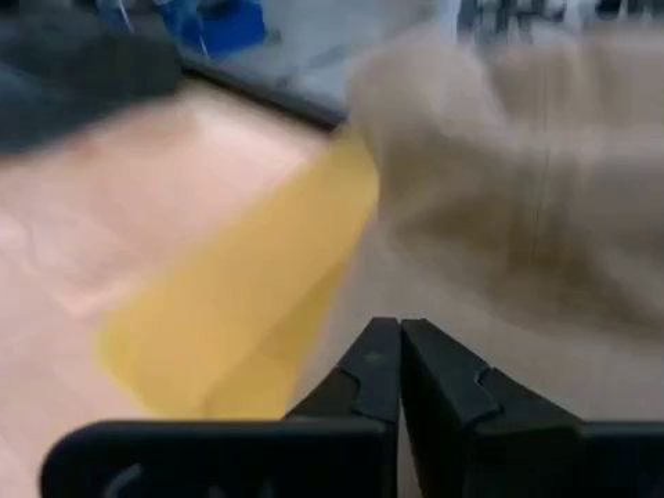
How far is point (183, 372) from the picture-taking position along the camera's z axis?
0.197 meters

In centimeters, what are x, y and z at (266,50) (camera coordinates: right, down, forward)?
(-38.8, -118.1, 270.1)

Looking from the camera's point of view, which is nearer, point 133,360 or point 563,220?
point 563,220

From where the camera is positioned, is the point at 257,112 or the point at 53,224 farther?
the point at 257,112

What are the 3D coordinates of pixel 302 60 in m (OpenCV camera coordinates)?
(-0.167, -1.079, 2.585)

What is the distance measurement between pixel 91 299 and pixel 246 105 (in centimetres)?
21.2

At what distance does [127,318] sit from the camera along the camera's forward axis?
0.736 ft

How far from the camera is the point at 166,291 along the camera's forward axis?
0.770ft

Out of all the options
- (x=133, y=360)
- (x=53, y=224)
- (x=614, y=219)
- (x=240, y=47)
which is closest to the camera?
(x=614, y=219)

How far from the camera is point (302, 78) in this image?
7.936 ft

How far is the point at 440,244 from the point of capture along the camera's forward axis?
0.152 meters

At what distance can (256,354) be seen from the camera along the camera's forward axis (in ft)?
0.667

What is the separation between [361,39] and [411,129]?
2923 millimetres

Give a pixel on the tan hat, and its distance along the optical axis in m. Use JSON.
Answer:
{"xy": [573, 208], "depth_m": 0.137}

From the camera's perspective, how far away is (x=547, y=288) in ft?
0.474

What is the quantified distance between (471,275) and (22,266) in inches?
9.50

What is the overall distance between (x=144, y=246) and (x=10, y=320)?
7.2 centimetres

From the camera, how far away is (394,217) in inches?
6.18
